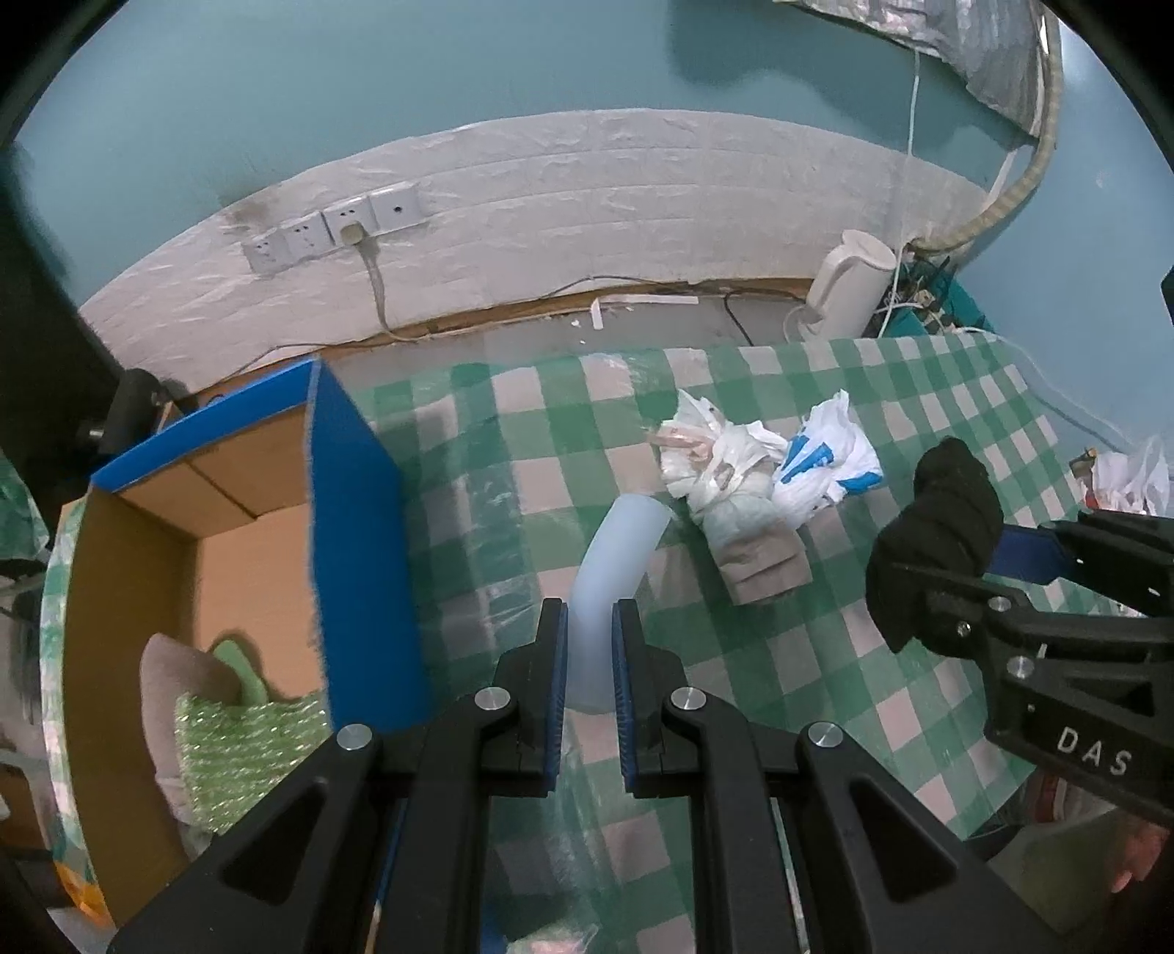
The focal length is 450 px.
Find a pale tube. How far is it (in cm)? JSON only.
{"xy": [621, 548], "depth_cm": 13.8}
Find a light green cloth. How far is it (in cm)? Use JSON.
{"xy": [275, 746], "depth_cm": 17.3}
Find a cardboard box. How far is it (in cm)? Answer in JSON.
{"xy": [254, 521], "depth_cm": 26.8}
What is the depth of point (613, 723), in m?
0.205
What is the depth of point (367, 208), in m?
0.566
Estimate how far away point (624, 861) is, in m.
0.170
